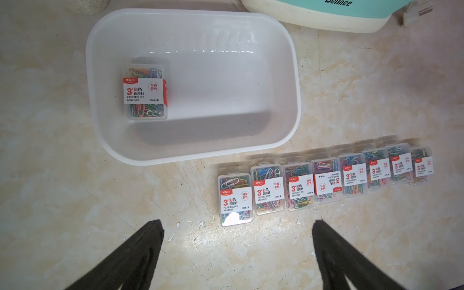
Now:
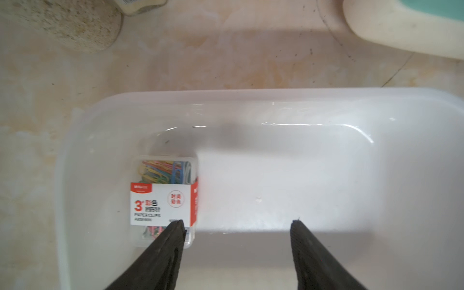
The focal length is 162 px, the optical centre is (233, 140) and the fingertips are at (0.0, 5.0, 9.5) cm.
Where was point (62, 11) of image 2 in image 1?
out of view
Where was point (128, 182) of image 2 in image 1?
[121, 78]
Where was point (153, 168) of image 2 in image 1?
[137, 72]
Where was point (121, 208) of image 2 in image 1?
[117, 94]
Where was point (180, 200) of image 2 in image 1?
[156, 88]
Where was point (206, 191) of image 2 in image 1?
[172, 92]
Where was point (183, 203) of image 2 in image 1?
[158, 89]
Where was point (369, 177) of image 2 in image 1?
[264, 81]
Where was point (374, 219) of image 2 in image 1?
[270, 104]
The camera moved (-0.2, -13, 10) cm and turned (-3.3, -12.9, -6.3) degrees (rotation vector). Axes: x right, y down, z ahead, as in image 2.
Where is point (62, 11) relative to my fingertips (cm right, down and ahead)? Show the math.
Same point in image 1: out of view, so can't triangulate
Depth by eye ≈ 10.5 cm
Right of the camera ≈ -11.1 cm
Down from the camera ≈ -7.8 cm
From the fingertips = (right, down, depth) − fingertips = (-11.1, -7.8, 10.5) − (0.0, 5.0, 9.5) = (-11.1, -12.8, 1.0) cm
Between the fingers? no
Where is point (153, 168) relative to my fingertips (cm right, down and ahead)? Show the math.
Same point in image 1: (137, 72)
Lens distortion: small, but non-square pixels can throw off triangulation
Depth by eye ≈ 12.8 cm
Right of the camera = (x − centre x) × depth ÷ focal length = (153 − 233) × 12.8 ÷ 162 = -6.3 cm
Down from the camera = (y − centre y) × depth ÷ focal length = (168 − 140) × 12.8 ÷ 162 = 2.2 cm
From the fingertips = (right, down, depth) − fingertips = (-6.3, 2.2, 12.8) − (0.0, 5.0, 9.5) = (-6.3, -2.8, 3.3) cm
Between the fingers? no
